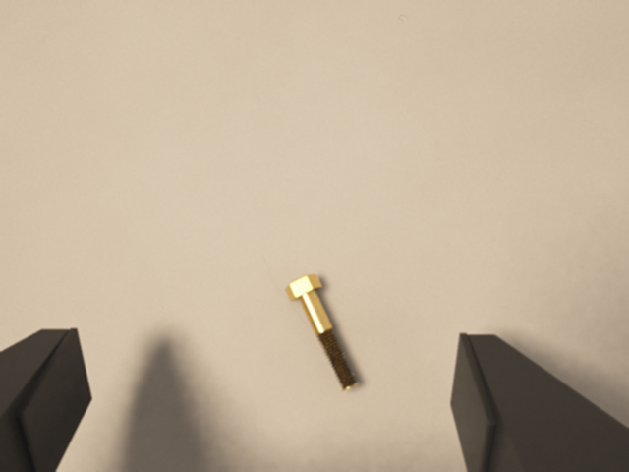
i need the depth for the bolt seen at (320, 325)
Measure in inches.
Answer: 4.7 inches
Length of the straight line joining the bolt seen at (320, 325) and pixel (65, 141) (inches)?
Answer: 2.9 inches
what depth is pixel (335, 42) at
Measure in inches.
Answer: 5.4 inches
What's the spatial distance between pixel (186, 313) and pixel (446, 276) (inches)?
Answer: 2.2 inches
